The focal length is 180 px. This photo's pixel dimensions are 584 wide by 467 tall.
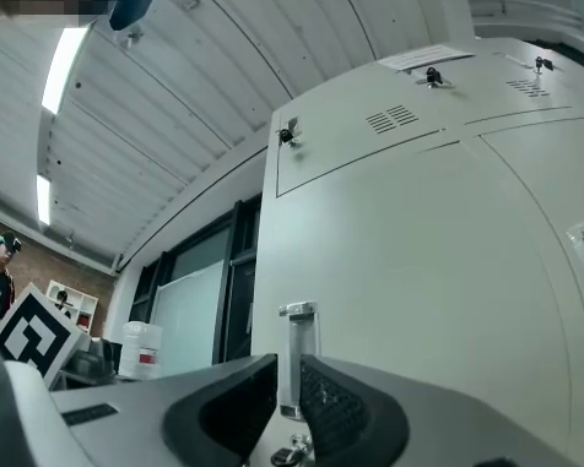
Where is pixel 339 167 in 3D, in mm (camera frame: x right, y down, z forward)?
(64, -92, 249)

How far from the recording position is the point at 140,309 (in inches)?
92.59

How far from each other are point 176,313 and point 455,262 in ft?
7.470

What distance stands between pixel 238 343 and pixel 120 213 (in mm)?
2729

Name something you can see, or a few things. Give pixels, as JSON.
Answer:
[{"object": "key", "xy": [292, 454]}]

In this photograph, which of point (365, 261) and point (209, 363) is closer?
point (365, 261)

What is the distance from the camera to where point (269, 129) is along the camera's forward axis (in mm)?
1564

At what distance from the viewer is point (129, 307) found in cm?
242.9

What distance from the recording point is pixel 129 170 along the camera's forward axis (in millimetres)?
1729

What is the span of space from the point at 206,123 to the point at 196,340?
192.8 centimetres

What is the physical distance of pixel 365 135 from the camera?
258mm

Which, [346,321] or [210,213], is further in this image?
[210,213]

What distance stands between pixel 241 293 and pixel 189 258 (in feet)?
4.412

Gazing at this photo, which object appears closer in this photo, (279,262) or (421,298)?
(421,298)

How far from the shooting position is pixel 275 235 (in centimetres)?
24.4

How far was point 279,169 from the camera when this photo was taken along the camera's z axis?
33.3 centimetres

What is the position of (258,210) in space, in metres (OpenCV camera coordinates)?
(-0.351, -0.248, 1.936)

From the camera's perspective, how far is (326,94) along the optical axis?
0.422m
